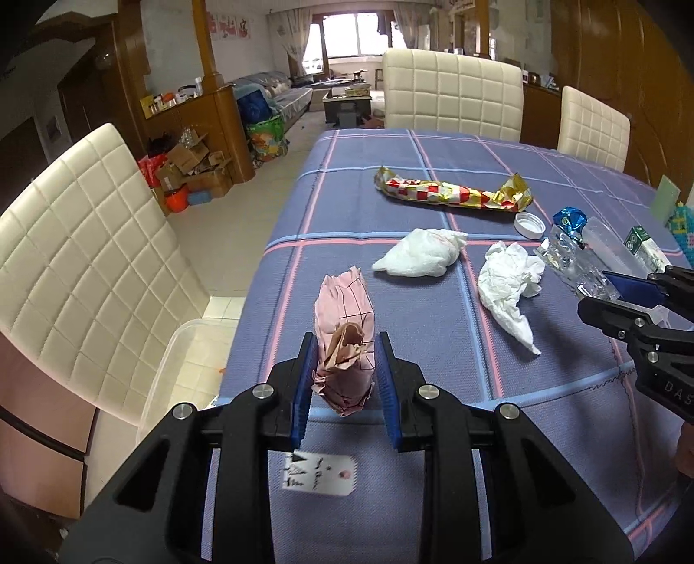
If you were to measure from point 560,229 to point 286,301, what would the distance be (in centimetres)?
21.7

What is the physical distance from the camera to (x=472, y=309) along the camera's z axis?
197 mm

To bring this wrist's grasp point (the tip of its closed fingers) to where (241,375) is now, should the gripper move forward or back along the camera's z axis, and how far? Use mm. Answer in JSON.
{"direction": "forward", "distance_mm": 45}

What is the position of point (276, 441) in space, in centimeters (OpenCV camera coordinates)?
(-1.9, 4.5, 6.3)

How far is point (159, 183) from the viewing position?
1.754m

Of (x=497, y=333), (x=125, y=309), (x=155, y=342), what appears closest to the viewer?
(x=497, y=333)

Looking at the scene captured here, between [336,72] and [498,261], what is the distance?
611.6cm

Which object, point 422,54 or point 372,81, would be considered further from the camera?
point 372,81

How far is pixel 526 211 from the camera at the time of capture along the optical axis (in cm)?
28.7

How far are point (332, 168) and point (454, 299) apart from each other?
276 mm

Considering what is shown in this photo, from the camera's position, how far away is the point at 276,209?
1742 mm

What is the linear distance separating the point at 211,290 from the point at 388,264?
4.278 feet

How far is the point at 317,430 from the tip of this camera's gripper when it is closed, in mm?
63

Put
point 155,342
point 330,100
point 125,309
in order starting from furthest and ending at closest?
point 330,100
point 155,342
point 125,309

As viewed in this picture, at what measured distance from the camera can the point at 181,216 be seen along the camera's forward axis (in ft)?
6.151

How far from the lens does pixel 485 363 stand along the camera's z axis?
0.165 m

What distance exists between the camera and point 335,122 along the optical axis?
2.908 meters

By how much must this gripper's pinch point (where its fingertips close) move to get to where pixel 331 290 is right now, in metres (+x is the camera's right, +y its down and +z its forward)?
(-0.008, -0.029, 0.009)

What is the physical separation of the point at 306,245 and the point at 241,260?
1.283m

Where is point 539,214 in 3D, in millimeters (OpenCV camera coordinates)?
(256, -85, 281)

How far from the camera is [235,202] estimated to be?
188.2cm

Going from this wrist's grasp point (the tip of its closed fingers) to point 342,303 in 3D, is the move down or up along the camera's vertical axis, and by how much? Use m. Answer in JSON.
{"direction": "up", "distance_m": 0.023}

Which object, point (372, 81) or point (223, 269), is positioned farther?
point (372, 81)

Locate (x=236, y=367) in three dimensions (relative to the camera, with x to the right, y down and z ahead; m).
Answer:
(-0.082, 0.066, 0.181)

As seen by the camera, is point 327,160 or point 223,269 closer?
point 327,160

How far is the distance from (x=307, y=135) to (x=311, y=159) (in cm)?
284.7

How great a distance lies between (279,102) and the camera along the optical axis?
3035mm
